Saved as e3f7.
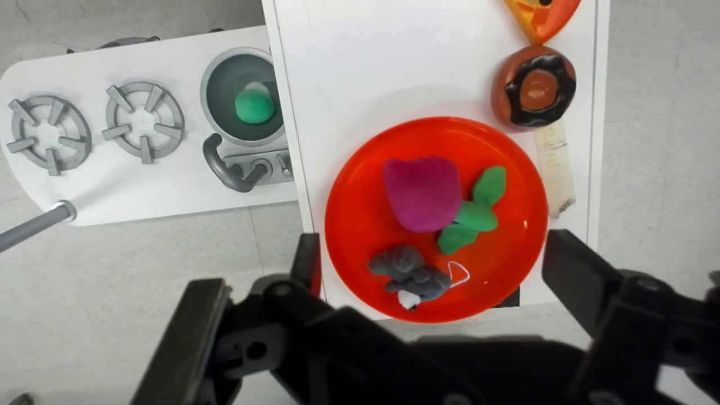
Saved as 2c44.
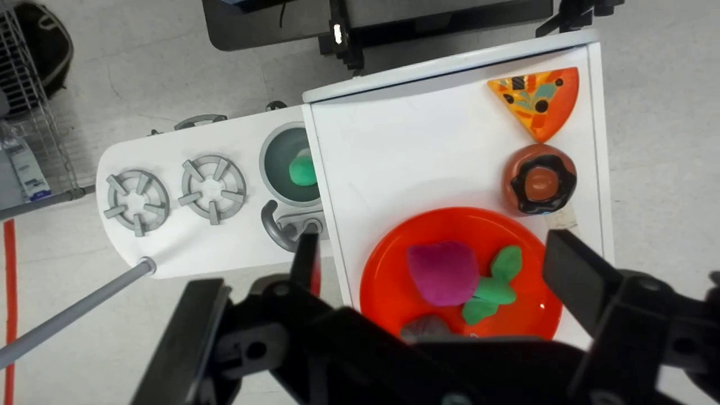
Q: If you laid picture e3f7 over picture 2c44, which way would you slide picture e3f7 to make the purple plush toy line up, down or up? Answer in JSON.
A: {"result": "down"}
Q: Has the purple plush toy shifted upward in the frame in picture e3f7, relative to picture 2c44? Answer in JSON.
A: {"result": "yes"}
